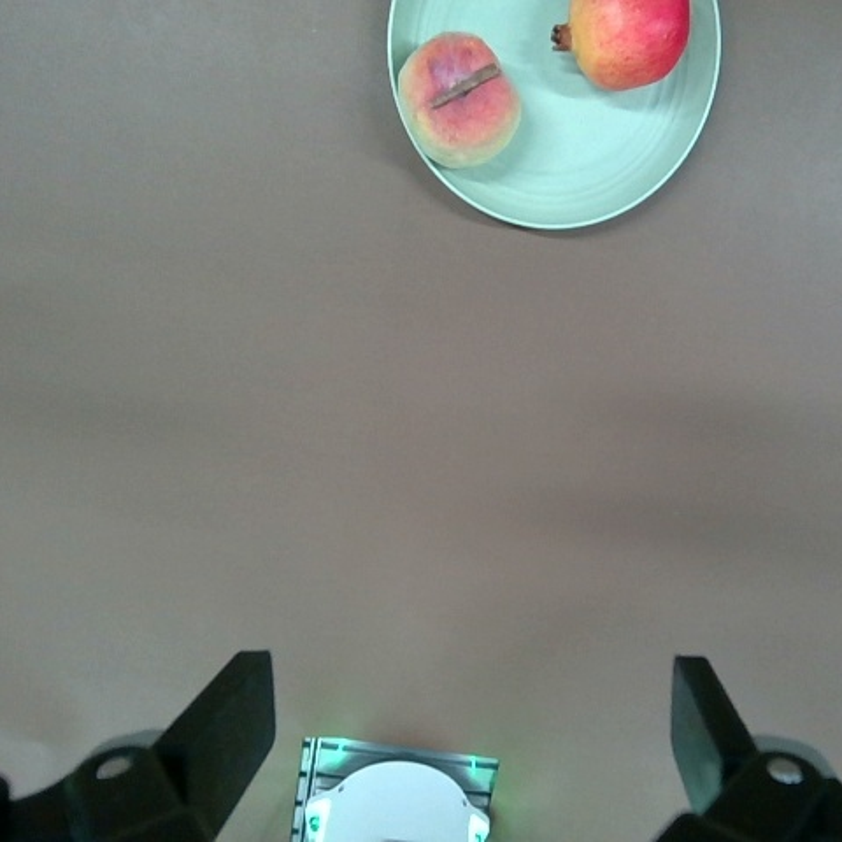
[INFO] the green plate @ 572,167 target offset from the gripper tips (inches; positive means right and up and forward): (2.0, 8.2, 14.1)
